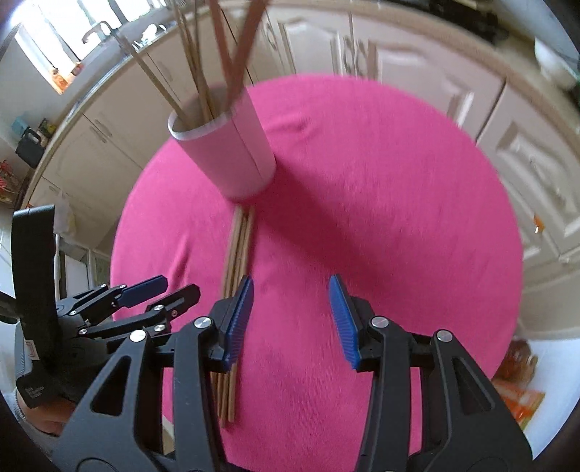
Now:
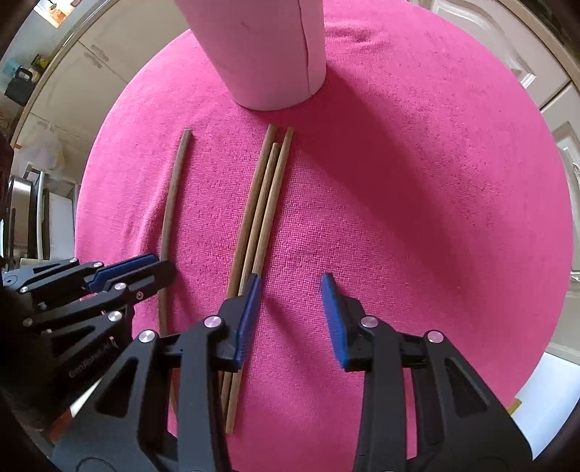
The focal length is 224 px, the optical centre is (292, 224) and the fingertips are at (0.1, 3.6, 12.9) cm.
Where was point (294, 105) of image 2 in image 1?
[257, 194]
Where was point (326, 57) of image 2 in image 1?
[274, 153]
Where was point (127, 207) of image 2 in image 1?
[155, 267]
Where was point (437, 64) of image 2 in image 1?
[360, 133]
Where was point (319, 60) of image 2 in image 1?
[265, 159]
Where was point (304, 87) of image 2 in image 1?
[259, 181]
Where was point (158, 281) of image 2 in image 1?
[187, 301]
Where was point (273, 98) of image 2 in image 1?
[241, 191]
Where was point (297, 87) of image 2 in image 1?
[254, 181]
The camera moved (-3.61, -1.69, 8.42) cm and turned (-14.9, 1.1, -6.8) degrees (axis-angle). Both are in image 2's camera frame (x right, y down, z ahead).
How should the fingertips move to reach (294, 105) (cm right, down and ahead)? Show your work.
Match in image 1: (257, 194)
Lens distortion: large, but it has little effect on this depth
Corrected for the turn = (257, 194) rotated by (14.9, -1.1, 6.8) degrees = (257, 126)
Shift in x = 257 − 294 = -37 px
Pixels from centre = 257 − 292 = -35 px
Depth = (focal length × move right − pixels from centre × move ahead) ÷ shift = (224 × (-3.61) − (-35) × 8.42) ÷ (-37) = (-808.64 − (-294.7)) ÷ (-37) = -513.94 ÷ (-37) = 13.9 cm
Right of the camera ≈ 0.2 cm
Down from the camera ≈ -8.1 cm
Offset = (right, down, depth) − fingertips = (0.2, -8.1, 13.9) − (0.1, 3.6, 12.9) = (0.1, -11.7, 1.0) cm
Between the fingers? no
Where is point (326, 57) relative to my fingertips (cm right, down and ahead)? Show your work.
Match in image 1: (274, 153)
Lens distortion: too large to triangulate
Estimated depth ≈ 14.4 cm
Right of the camera ≈ 2.8 cm
Down from the camera ≈ -13.5 cm
Offset = (right, down, depth) − fingertips = (2.8, -13.5, 14.4) − (0.1, 3.6, 12.9) = (2.7, -17.1, 1.5) cm
Between the fingers? no
